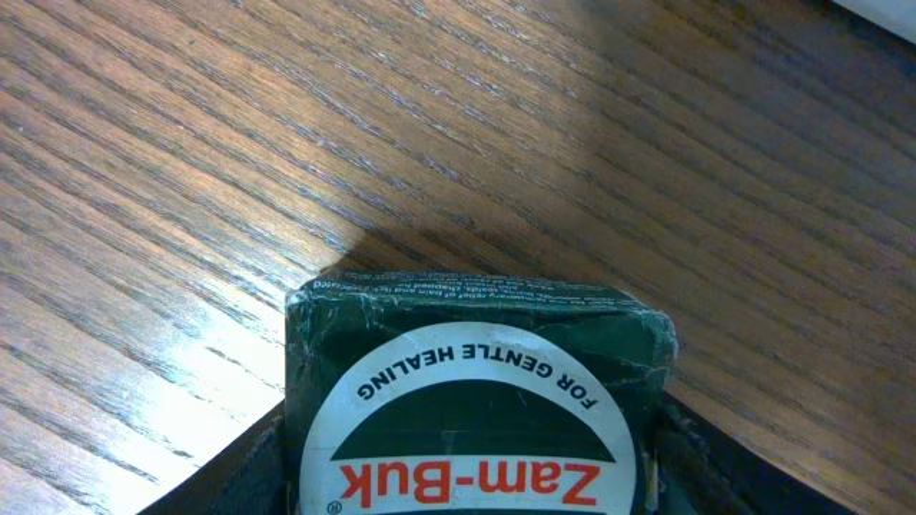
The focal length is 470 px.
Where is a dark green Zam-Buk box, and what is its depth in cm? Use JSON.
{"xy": [475, 381], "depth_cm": 6.9}
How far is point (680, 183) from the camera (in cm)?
9.7
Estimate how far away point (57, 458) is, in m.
0.097
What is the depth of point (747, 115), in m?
0.096
